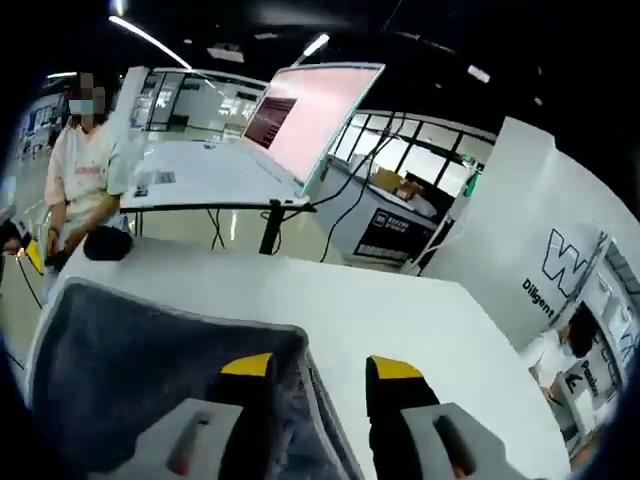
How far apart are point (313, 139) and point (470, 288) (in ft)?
8.541

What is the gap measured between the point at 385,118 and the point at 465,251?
408.2cm

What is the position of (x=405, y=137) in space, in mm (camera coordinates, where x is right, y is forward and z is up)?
(1842, 3850, 2651)

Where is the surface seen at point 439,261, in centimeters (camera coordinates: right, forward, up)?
(151.4, 242.2, -5.6)

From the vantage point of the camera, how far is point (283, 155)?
349 mm

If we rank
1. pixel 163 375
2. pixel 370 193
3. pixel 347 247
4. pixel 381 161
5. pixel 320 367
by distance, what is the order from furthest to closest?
1. pixel 381 161
2. pixel 347 247
3. pixel 370 193
4. pixel 320 367
5. pixel 163 375

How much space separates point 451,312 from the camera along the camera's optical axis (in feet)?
1.672

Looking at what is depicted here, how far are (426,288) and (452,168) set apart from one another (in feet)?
11.514

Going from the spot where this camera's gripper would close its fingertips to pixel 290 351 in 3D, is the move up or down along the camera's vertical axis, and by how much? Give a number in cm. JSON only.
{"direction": "down", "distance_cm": 5.2}

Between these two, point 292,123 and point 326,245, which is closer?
point 292,123

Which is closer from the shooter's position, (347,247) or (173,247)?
(173,247)

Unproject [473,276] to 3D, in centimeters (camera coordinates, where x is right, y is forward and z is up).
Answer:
(181.9, 205.2, -23.3)

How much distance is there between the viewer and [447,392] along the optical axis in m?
0.260

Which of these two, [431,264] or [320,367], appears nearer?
[320,367]

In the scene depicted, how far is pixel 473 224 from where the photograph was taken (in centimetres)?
204.4

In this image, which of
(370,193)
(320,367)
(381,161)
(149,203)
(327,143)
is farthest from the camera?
(381,161)

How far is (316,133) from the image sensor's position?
0.992 ft

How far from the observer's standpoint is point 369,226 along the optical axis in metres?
2.040

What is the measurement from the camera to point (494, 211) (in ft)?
5.954

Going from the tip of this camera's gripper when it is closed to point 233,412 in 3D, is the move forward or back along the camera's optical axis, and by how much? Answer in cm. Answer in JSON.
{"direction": "back", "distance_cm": 7.4}

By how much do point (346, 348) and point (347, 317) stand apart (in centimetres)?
6.6

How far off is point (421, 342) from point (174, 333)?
0.403 meters

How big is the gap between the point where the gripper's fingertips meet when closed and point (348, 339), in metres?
0.188

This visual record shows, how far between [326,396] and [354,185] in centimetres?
218.6

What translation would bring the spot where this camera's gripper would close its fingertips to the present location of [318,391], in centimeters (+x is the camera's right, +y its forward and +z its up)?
(-1.5, 6.9, -9.1)

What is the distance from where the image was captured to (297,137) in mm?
330

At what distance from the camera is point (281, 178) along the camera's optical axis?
1.041ft
